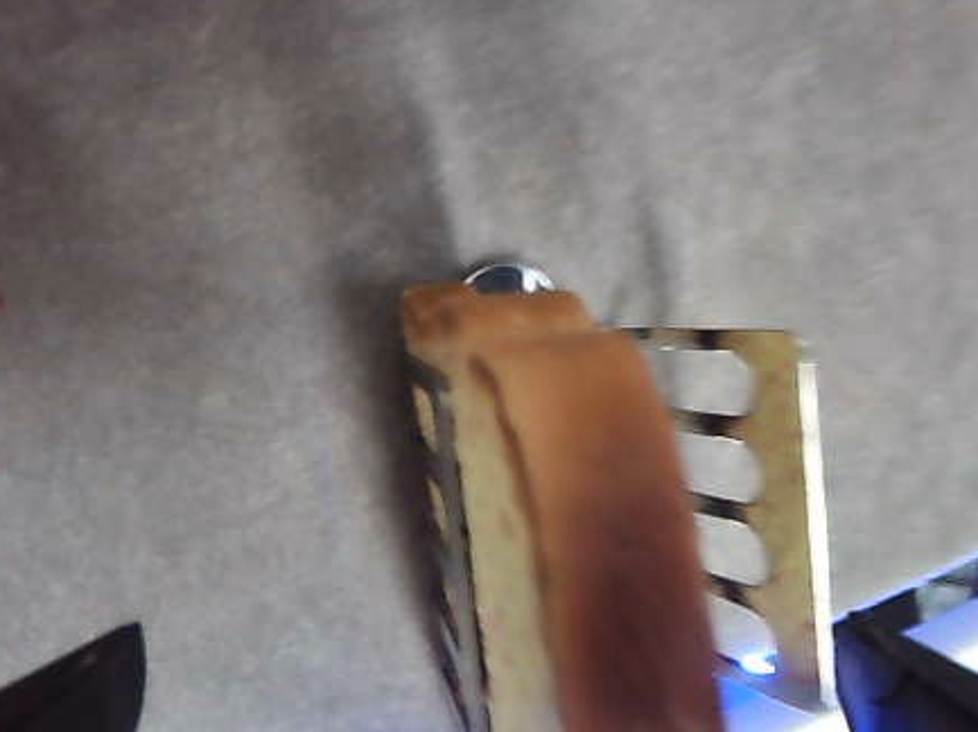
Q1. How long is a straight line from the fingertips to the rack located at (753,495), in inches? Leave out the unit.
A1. 5

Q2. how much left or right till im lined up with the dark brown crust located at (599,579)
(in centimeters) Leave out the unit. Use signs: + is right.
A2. 1

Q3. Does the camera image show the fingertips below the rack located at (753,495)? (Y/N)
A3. Y

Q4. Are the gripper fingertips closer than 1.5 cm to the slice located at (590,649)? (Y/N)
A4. N

